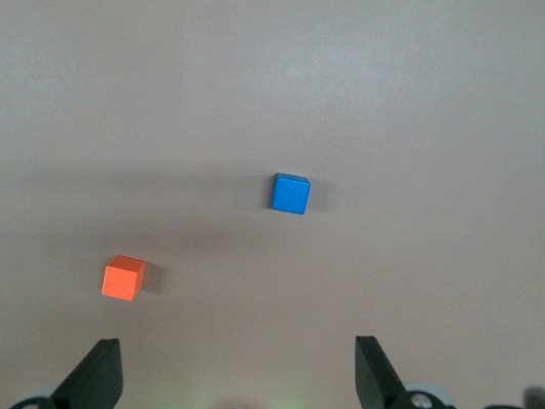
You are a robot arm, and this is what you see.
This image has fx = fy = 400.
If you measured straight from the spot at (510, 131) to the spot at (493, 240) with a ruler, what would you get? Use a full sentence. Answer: The direct distance between the spot at (510, 131) and the spot at (493, 240) works out to 7.1 in.
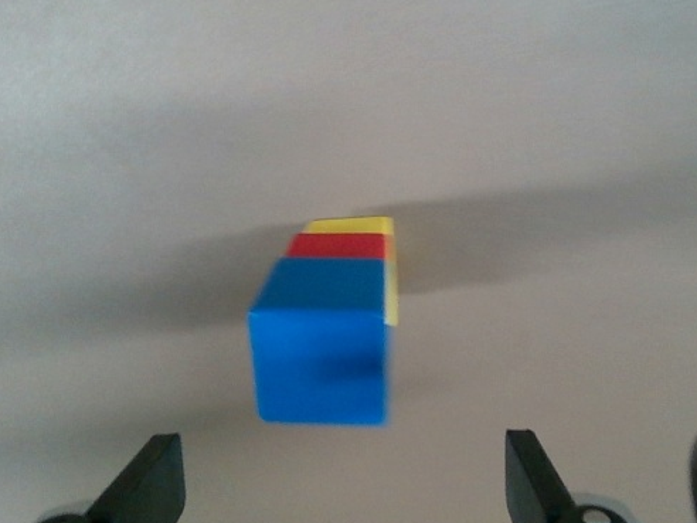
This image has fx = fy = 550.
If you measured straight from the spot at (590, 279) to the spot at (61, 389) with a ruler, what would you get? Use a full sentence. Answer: The direct distance between the spot at (590, 279) and the spot at (61, 389) works out to 14.7 in.
